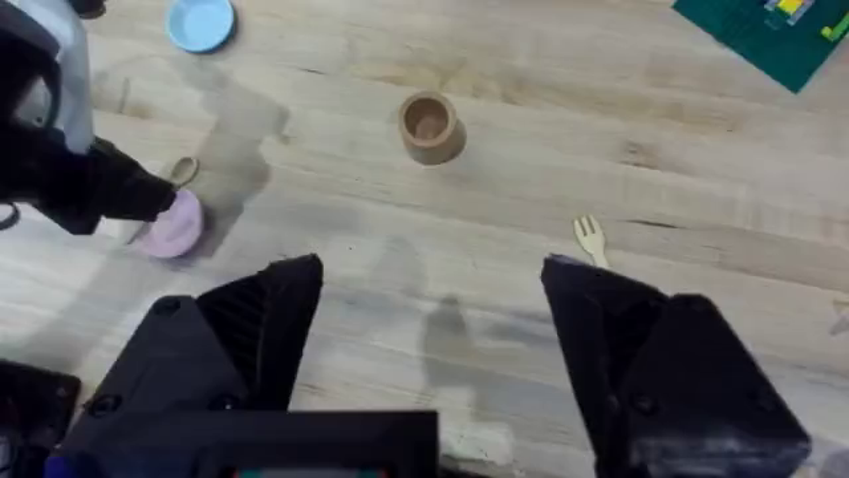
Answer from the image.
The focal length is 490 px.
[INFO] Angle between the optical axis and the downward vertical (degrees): 9°
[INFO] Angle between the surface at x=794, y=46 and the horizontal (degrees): 3°
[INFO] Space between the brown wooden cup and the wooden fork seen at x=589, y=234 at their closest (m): 0.14 metres
